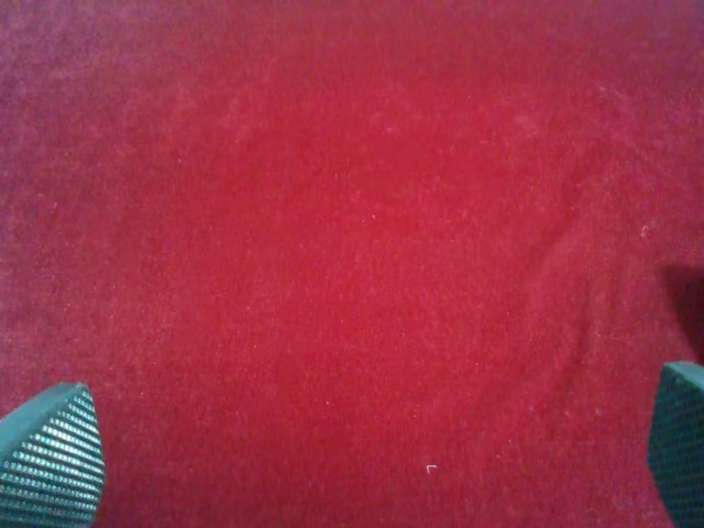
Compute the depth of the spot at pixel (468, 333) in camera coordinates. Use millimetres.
400 millimetres
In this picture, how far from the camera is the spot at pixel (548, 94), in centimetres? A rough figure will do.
52 centimetres
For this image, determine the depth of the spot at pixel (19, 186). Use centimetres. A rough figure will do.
45 centimetres
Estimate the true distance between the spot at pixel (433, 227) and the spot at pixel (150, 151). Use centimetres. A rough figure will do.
21 centimetres
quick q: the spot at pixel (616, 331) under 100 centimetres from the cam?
yes
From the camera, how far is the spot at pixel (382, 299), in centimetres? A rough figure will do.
41 centimetres
